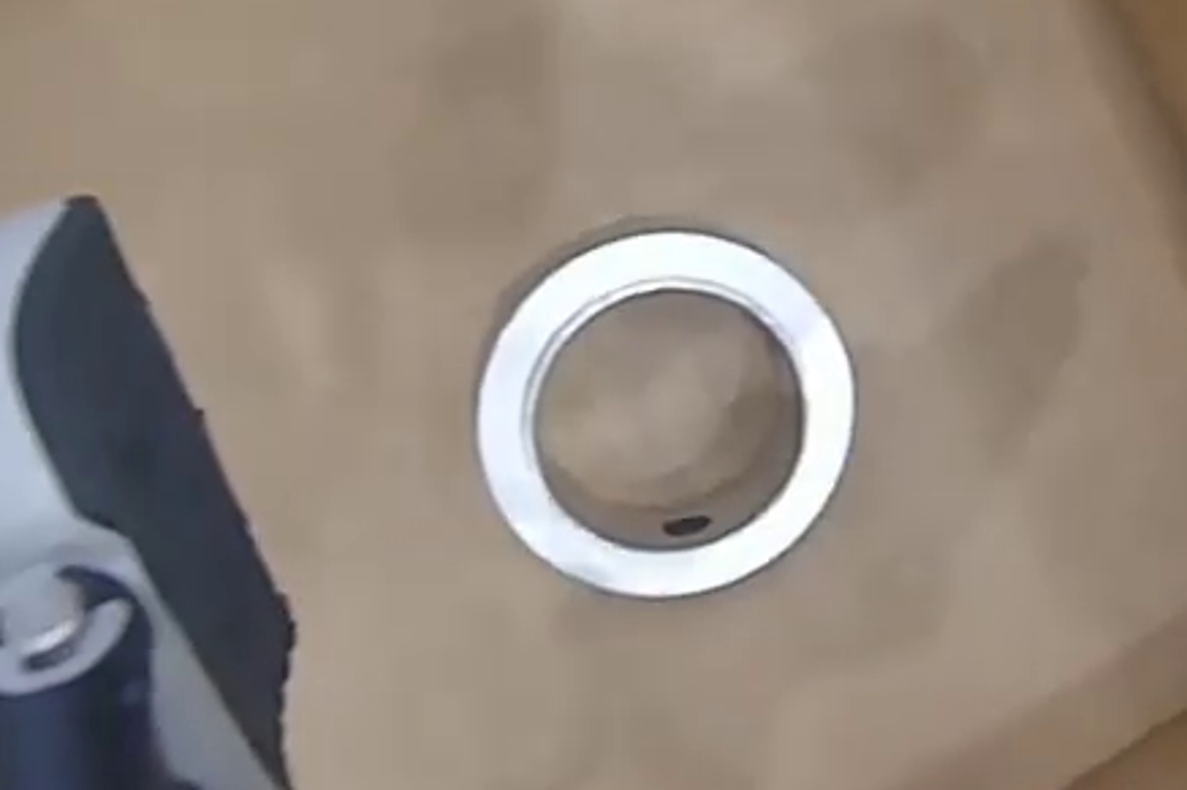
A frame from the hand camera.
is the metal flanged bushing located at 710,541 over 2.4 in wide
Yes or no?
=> No.
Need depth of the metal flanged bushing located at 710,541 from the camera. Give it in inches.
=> Approximately 6.8 in.
